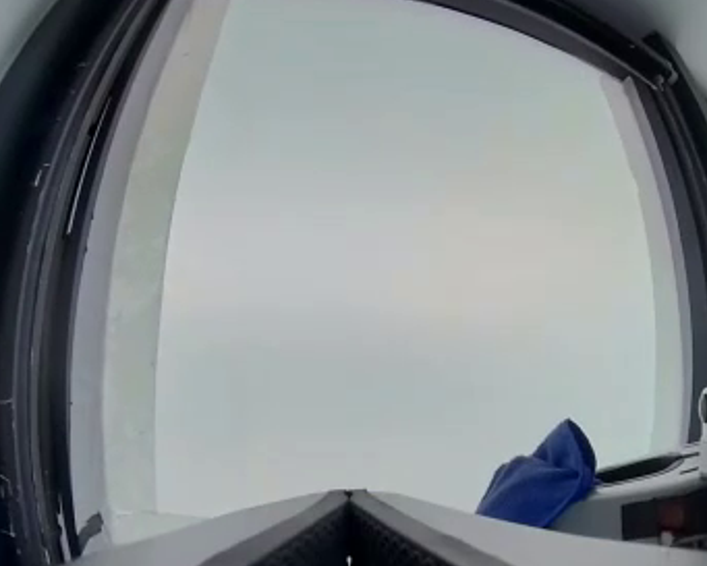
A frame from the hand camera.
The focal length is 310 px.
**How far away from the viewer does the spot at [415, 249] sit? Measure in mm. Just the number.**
313

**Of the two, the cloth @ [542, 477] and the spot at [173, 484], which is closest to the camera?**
cloth @ [542, 477]

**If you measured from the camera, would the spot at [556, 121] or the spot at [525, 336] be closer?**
spot at [525, 336]

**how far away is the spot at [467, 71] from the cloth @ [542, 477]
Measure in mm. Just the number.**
488

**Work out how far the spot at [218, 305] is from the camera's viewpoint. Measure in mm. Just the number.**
267

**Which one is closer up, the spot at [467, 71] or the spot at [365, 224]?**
spot at [365, 224]

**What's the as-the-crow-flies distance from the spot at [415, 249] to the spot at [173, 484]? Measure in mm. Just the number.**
322

